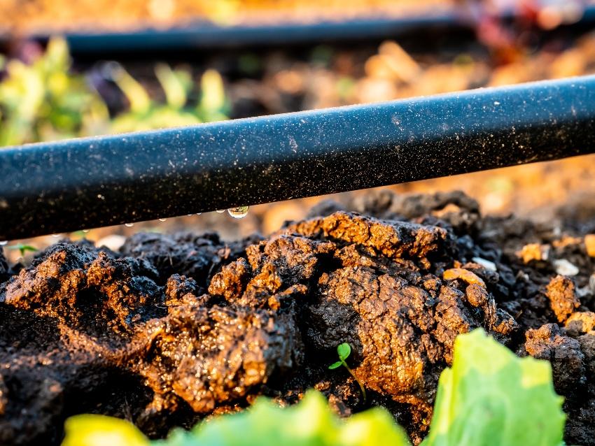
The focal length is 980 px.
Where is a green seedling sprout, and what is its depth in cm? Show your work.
Pixel: (342, 358)
Endpoints: (337, 345), (365, 400)
Size in the image = √((365 - 337)² + (400 - 345)²) = 62 px
Physical size ≈ 1.4 cm
Distance = focal length · physical size / size in the image = 980 · 1.4 / 62 = 22.1 cm
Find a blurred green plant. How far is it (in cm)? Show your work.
Pixel: (173, 101)
Endpoints: (113, 119), (224, 96)
Size in the image = √((224 - 113)² + (119 - 96)²) = 113 px
Physical size ≈ 4.6 cm
Distance = focal length · physical size / size in the image = 980 · 4.6 / 113 = 39.9 cm
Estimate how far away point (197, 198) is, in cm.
21.7
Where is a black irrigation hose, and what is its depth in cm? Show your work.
Pixel: (256, 33)
Endpoints: (68, 45), (469, 25)
Size in the image = √((469 - 68)² + (45 - 25)²) = 401 px
Physical size ≈ 19.5 cm
Distance = focal length · physical size / size in the image = 980 · 19.5 / 401 = 47.7 cm
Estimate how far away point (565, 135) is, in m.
0.233
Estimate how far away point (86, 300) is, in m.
0.221
